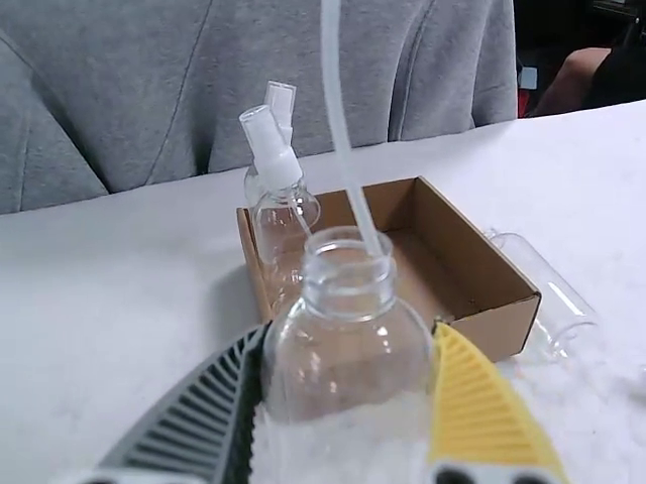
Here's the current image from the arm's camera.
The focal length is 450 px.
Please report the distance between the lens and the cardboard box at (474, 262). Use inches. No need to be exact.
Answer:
Around 13 in.
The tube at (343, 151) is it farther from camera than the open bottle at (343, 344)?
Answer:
Yes.
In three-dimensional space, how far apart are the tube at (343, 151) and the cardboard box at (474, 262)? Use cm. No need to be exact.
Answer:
Straight line: 23 cm.
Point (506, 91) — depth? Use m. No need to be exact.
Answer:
It's 0.54 m away.
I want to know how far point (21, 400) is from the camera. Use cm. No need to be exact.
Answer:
29 cm.
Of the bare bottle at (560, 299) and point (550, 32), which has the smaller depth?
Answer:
The bare bottle at (560, 299) is the nearer one.
